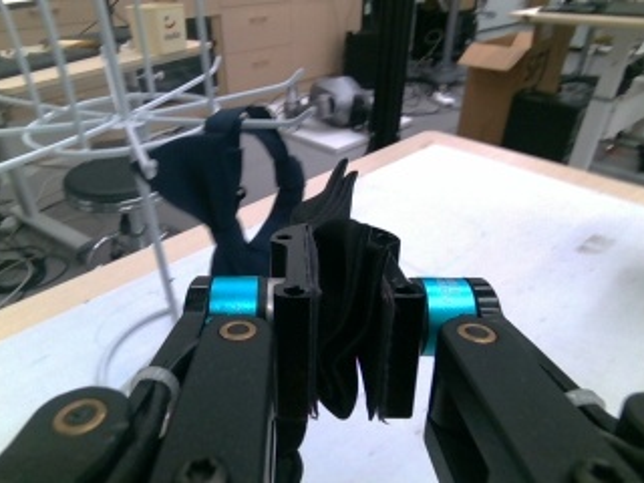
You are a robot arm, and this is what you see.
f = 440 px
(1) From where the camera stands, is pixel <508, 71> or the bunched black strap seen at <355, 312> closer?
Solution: The bunched black strap seen at <355, 312>.
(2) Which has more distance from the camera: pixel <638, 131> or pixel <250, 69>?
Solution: Pixel <250, 69>.
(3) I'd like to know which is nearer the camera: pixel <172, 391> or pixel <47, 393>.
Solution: Pixel <172, 391>.
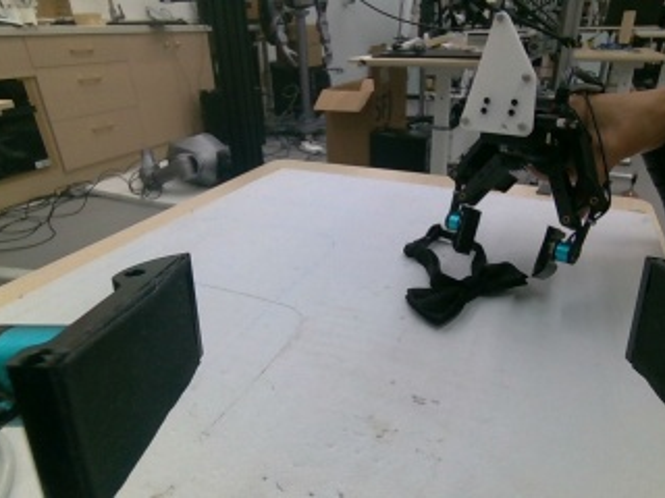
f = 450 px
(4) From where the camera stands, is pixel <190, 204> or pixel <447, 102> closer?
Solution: Pixel <190, 204>.
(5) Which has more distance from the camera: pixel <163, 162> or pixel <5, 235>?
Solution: Pixel <163, 162>.
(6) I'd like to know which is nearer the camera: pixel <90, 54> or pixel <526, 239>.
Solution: Pixel <526, 239>.
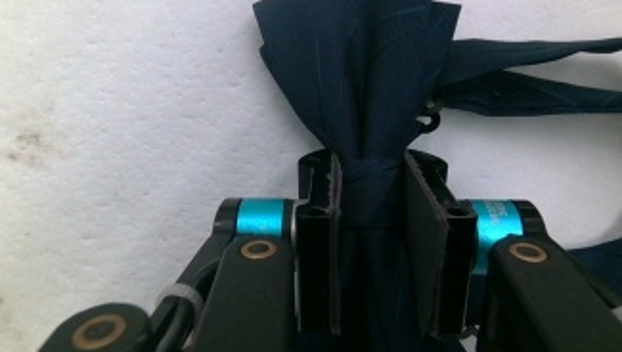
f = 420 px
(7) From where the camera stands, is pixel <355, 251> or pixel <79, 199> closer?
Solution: Pixel <355, 251>.
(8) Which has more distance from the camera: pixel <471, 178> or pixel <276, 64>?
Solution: Pixel <471, 178>.
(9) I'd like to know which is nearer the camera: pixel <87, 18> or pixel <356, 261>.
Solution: Pixel <356, 261>.
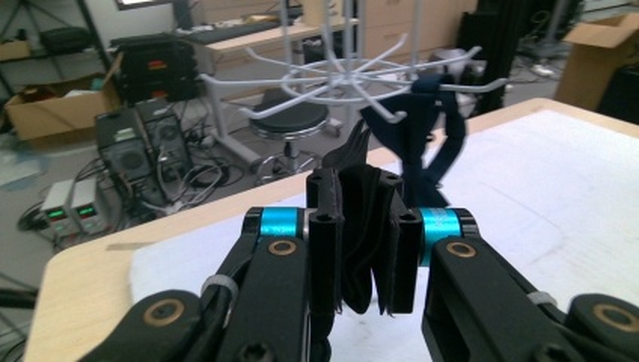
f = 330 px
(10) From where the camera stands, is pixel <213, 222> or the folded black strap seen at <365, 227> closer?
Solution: The folded black strap seen at <365, 227>.
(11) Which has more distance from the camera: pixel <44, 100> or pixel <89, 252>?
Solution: Pixel <44, 100>.
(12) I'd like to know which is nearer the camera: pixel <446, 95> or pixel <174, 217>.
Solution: Pixel <446, 95>.
